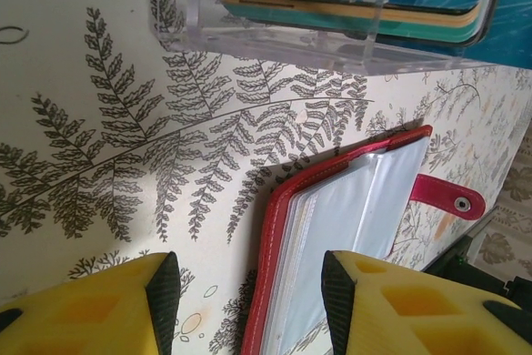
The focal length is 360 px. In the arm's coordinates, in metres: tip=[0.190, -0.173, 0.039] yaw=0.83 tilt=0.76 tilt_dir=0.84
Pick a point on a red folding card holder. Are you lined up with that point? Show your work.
Red folding card holder: pixel (351, 218)
Spot straight below the gripper: (187, 217)
Offset right in the picture ≈ 0.089 m
Offset up in the picture ≈ -0.044 m
Picture right, in the arm's axes = (cos(yaw), sin(yaw)) = (cos(0.83), sin(0.83)) = (0.675, 0.738)
Picture up, in the arm's axes = (-sin(yaw), cos(yaw)) = (-0.738, 0.675)
Move = offset right * picture right + offset up * picture up = 0.089 * (0.675, 0.738) + (-0.044) * (-0.738, 0.675) = (0.093, 0.036) m
Target = tip + move = (0.190, -0.173) + (0.093, 0.036) = (0.283, -0.137) m
Distance to move = sqrt(0.093^2 + 0.036^2) = 0.100 m
Lined up (within 0.02 m)? 0.100 >= 0.02, so no
